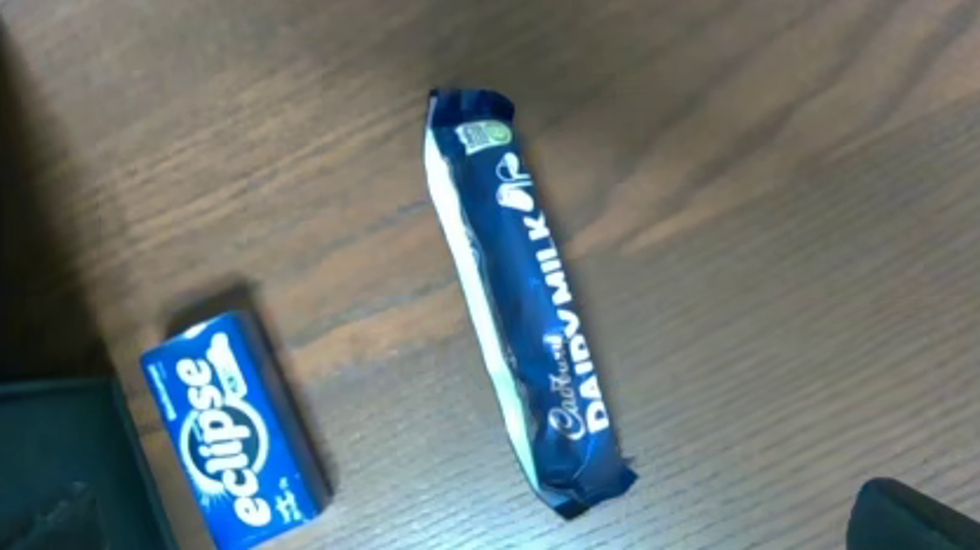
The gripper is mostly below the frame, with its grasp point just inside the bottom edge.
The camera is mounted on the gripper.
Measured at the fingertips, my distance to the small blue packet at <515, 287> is 15.8cm.
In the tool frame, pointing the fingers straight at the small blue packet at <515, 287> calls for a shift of 1.5cm right and 3.9cm down.
